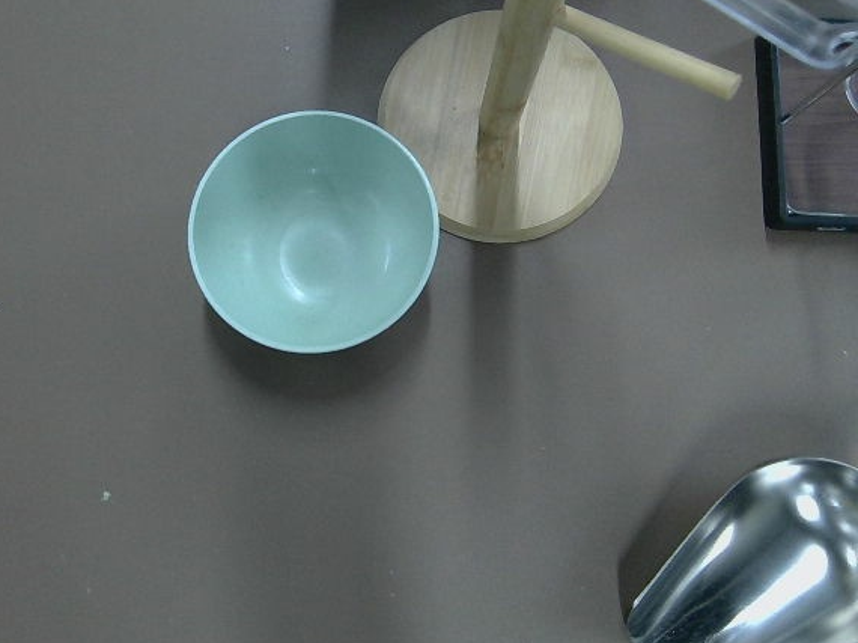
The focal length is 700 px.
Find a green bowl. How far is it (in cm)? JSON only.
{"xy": [313, 225], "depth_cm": 41.9}
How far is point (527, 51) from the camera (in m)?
0.324
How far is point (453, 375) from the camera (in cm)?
40.8
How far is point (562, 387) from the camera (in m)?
0.404
